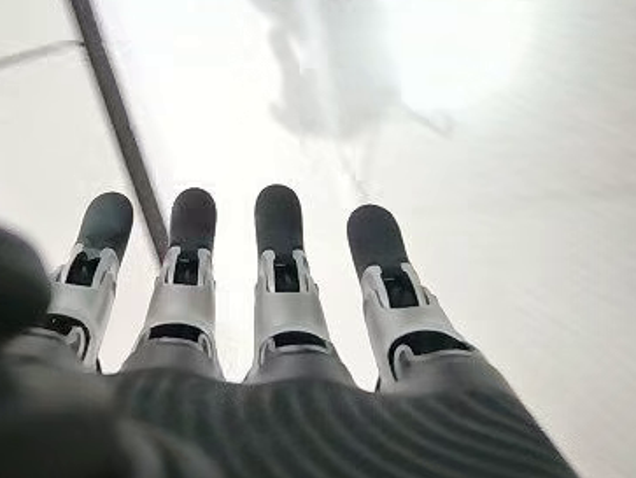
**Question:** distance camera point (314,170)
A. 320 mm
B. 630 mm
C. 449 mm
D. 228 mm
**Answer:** B.

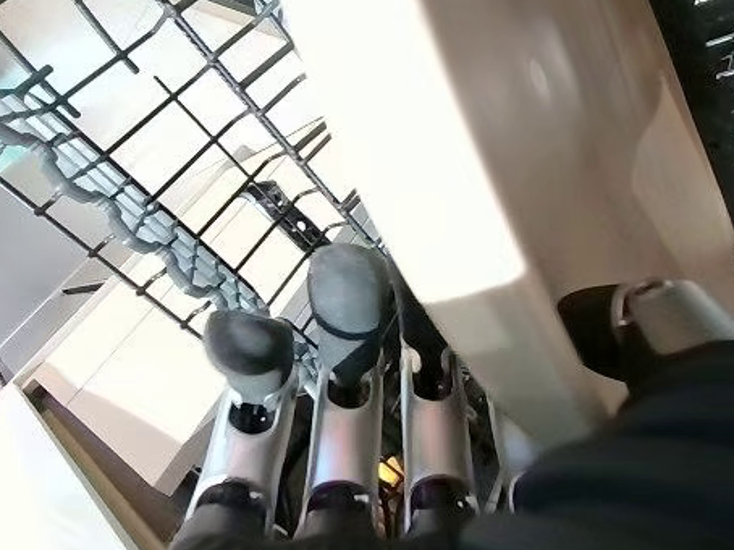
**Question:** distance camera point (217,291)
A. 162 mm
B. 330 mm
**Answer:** B.

